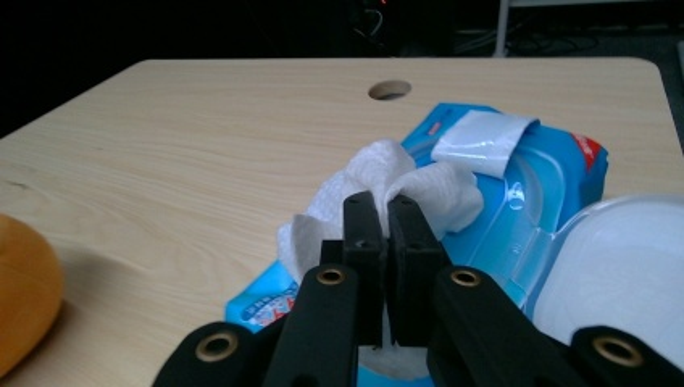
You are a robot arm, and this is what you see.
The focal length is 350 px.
i need the depth for the point at <431, 268>
Use centimeters.
Answer:
7.3 cm
the depth at the white wipe at pixel <379, 189> (centimeters)?
Answer:
10.2 cm
how far behind the point at <468, 197>, depth-wise, is the point at <605, 34> (centimeters)?
Answer:
152.2 cm
Guess how far the point at <123, 205> is from the lens. Use centimeters.
Answer:
34.3 cm
Ranking the point at <41, 257> and the point at <655, 278> by distance from the camera, which comes out farther?
Answer:
the point at <41, 257>
Is the point at <347, 294> out past 3.6 cm from the camera?
Answer:
yes
What is the Euclidean distance between the point at <123, 205> and the white wipe at pixel <379, 189> (centimeters)?
Answer:
33.1 cm
